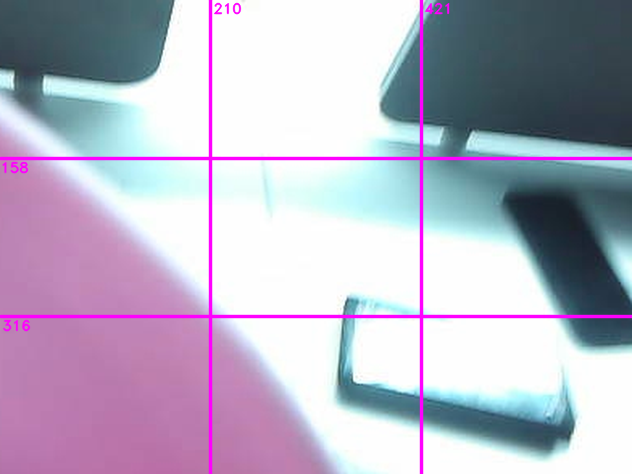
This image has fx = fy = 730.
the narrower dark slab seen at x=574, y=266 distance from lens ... 69.5cm
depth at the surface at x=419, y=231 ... 67.0cm
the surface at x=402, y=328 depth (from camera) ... 56.5cm
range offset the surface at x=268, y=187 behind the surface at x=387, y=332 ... 8.4cm
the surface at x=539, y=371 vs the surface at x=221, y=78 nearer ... The surface at x=539, y=371
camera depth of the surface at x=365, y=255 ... 63.1cm
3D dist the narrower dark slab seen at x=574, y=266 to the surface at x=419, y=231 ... 14.8cm
